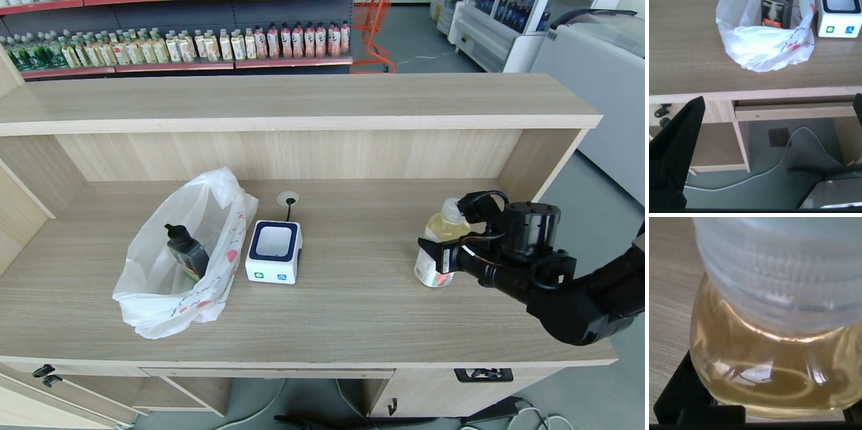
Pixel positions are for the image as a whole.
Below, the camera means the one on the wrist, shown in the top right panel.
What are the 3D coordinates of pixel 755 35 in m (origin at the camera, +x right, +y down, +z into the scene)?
(0.001, -0.129, 0.359)

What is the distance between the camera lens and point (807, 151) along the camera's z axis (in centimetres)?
103.8

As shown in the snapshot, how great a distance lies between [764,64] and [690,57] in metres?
0.175

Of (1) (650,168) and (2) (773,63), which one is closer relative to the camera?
(1) (650,168)

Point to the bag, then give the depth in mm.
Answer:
(766, 48), 373 mm

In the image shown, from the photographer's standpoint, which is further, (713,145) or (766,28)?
(713,145)

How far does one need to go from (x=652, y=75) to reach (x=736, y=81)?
18.1 centimetres

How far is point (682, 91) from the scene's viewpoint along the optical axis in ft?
1.282

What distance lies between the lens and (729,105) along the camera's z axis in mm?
455

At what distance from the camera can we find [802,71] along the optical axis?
1.361 feet

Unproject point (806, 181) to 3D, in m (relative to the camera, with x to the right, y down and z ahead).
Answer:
(0.250, 0.372, 0.948)

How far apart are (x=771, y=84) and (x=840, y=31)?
0.722 ft

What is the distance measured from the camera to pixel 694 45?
0.471 metres

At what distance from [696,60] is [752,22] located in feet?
0.531

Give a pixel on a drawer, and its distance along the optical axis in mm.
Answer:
(808,109), 488 mm

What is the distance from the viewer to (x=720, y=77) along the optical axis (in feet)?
1.349

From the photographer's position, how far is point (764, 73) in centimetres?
41.4

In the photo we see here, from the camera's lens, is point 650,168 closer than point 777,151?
Yes

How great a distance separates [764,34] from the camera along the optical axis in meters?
0.359
